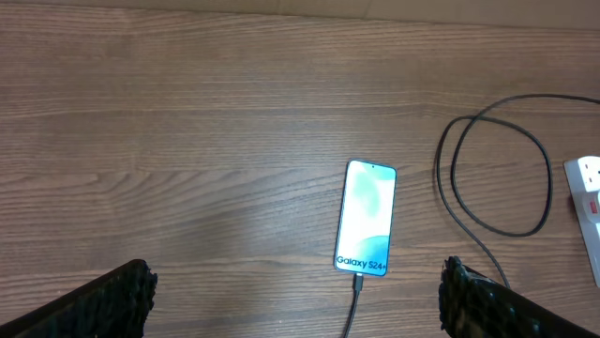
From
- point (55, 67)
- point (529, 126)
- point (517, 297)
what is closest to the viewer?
point (517, 297)

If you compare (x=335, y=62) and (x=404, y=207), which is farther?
(x=335, y=62)

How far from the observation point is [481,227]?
1.529 ft

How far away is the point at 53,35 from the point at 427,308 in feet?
2.168

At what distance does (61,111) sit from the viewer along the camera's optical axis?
1.356ft

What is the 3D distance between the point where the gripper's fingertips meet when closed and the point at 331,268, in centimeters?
34.5

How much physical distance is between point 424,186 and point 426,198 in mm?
19

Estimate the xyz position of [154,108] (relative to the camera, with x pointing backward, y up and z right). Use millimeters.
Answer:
(-432, 87, -209)

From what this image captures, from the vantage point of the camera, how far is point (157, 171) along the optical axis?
41.5 cm

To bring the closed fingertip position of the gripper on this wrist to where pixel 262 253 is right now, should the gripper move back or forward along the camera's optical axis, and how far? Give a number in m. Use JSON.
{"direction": "forward", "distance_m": 0.317}

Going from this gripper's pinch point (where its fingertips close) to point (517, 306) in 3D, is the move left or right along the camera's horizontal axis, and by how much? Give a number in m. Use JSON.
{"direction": "right", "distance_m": 0.048}

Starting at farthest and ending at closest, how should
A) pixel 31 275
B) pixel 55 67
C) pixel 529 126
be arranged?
pixel 529 126 → pixel 55 67 → pixel 31 275

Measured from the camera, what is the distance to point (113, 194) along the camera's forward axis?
1.313 ft

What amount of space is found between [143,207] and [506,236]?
535 millimetres

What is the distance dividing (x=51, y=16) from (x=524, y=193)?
30.44 inches

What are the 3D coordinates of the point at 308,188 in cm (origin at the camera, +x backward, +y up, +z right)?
(-44.0, -2.7, 1.2)

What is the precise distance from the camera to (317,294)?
1.351ft

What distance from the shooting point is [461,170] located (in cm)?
48.2

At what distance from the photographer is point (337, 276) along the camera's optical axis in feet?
1.378

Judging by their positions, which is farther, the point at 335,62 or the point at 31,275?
the point at 335,62

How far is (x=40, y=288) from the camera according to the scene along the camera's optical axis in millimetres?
366

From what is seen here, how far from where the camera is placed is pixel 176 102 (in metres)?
0.439

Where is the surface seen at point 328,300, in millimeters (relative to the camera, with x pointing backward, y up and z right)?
(-412, -178, 38)

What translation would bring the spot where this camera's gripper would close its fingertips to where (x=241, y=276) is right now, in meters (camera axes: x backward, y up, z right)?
(-0.307, -0.108, -0.078)

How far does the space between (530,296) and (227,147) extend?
19.80 inches

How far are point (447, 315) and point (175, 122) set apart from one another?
42.1 cm

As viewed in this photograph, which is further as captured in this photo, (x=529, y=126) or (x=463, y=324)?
(x=529, y=126)
